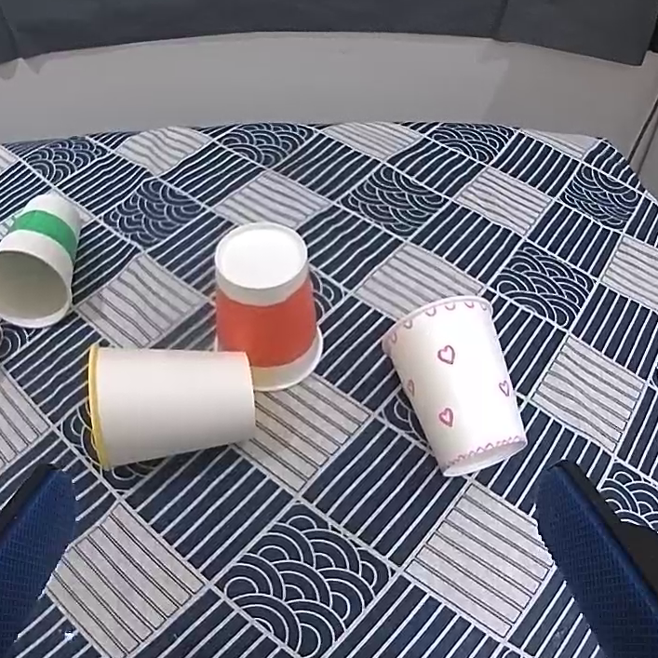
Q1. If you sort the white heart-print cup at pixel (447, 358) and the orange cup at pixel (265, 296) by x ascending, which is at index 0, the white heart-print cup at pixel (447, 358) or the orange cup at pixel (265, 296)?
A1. The orange cup.

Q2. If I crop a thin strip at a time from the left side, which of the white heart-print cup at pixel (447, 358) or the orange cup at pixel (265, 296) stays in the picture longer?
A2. The white heart-print cup.

